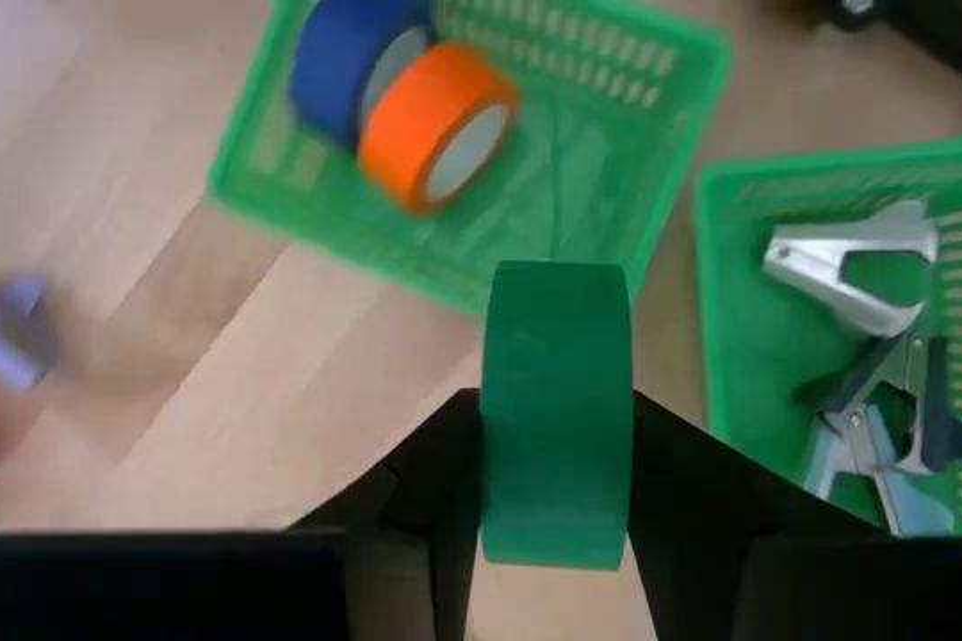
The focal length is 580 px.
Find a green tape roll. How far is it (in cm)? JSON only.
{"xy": [553, 401], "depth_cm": 9.3}
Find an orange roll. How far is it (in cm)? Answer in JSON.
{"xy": [440, 98], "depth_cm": 18.7}
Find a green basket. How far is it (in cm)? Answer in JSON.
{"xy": [635, 145], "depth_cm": 23.7}
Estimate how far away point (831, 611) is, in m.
0.048
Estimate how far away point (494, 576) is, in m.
0.249
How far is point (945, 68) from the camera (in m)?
0.225
